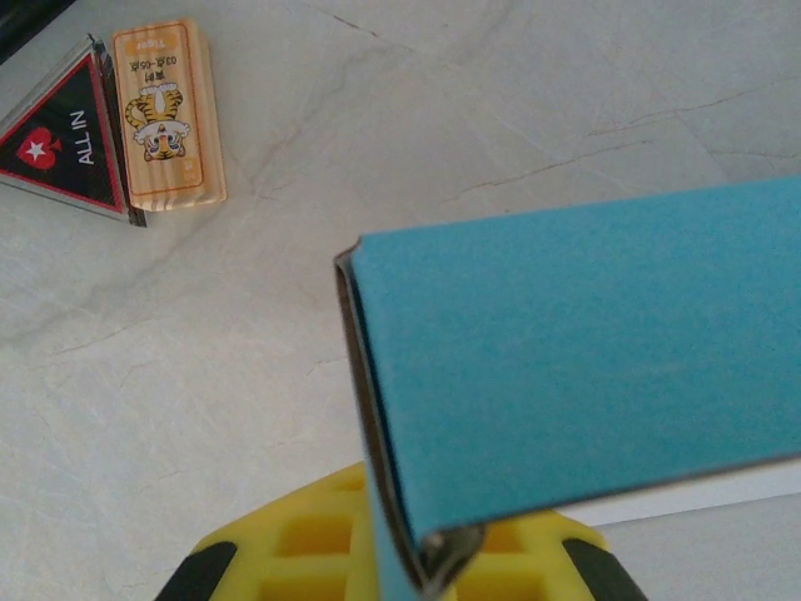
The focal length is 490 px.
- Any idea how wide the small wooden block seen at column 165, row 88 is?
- approximately 3.1 centimeters
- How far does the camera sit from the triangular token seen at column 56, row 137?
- approximately 17.4 centimeters
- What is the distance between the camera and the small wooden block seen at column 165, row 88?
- approximately 16.4 centimeters
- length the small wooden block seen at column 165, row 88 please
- approximately 6.1 centimeters
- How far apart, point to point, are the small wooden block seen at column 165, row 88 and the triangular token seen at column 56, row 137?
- approximately 4.7 centimeters
